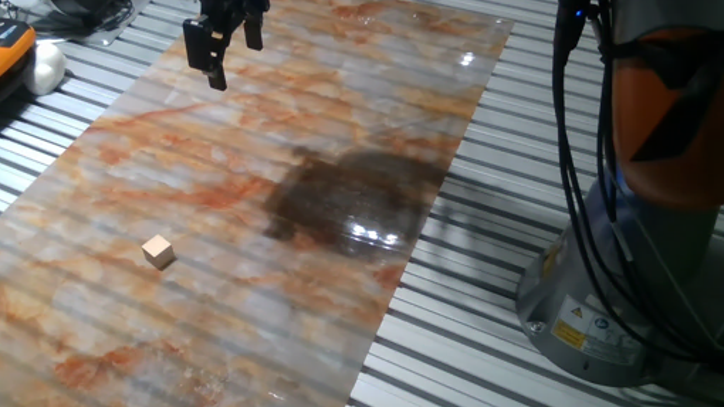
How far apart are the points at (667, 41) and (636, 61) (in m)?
0.026
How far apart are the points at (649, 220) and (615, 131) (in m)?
0.084
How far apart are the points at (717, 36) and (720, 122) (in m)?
0.061
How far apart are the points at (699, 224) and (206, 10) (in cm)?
53.7
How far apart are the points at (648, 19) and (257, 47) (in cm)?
50.3
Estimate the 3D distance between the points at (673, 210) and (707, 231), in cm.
3.8
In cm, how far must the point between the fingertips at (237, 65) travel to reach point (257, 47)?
4.3
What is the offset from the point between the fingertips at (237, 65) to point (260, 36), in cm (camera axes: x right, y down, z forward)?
2.8, -4.0, 0.7
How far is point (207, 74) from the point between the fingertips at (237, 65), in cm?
6.1
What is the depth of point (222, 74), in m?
0.786
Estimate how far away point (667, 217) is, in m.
0.527
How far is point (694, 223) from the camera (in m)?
0.520
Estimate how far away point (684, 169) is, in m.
0.492
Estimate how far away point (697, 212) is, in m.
0.509
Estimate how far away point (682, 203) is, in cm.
50.9
